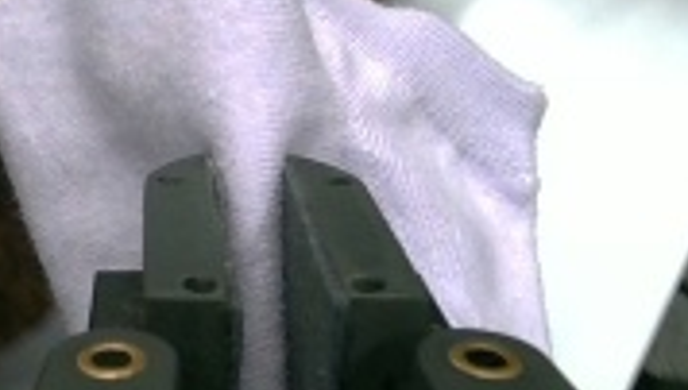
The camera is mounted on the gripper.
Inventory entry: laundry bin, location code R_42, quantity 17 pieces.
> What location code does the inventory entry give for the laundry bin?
The location code for the laundry bin is R_42.
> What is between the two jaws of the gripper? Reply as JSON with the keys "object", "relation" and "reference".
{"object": "pale lilac fabric", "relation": "between", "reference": "the two dark gripper jaws"}
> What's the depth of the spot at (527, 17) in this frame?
35.8cm
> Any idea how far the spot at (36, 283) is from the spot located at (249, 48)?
12.6cm
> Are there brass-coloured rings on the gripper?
Yes, there are brass-coloured rings on the gripper.
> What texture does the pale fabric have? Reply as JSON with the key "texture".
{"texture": "finely ribbed knit"}
